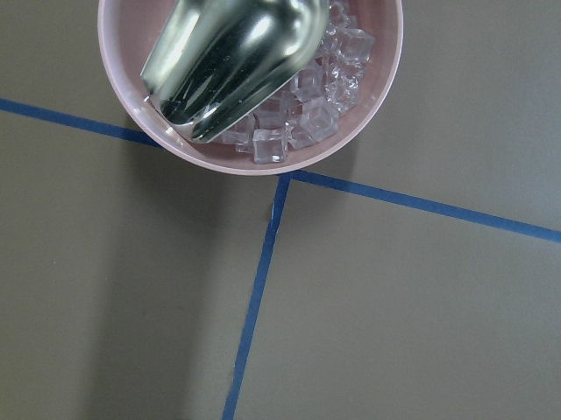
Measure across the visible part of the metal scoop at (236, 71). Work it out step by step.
Actual span ≈ 11.2 cm
Edge pixels: (141, 71), (298, 71)
Span in pixels = 298 - 141 = 157 px
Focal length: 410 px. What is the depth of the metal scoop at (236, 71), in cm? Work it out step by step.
Distance from the camera = focal length × actual span / span in pixels = 410 × 11.2 / 157 = 29.2 cm
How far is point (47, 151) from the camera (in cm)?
35.4
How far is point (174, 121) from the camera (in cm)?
29.9
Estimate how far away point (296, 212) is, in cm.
36.2
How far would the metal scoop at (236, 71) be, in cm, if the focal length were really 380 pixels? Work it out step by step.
Distance from the camera = focal length × actual span / span in pixels = 380 × 11.2 / 157 = 27.1 cm
